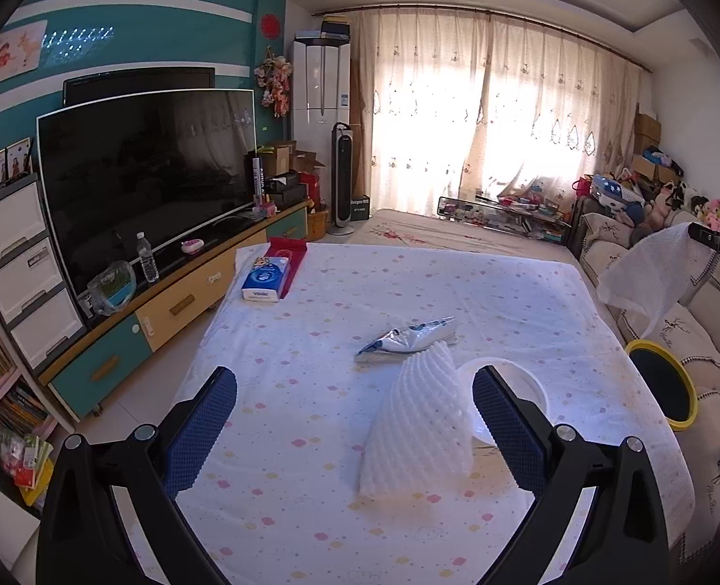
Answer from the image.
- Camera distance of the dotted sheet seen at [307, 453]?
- It's about 21 centimetres away.
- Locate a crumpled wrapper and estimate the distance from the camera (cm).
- [406, 340], 31 centimetres
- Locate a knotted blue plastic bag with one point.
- I can't spot any knotted blue plastic bag.
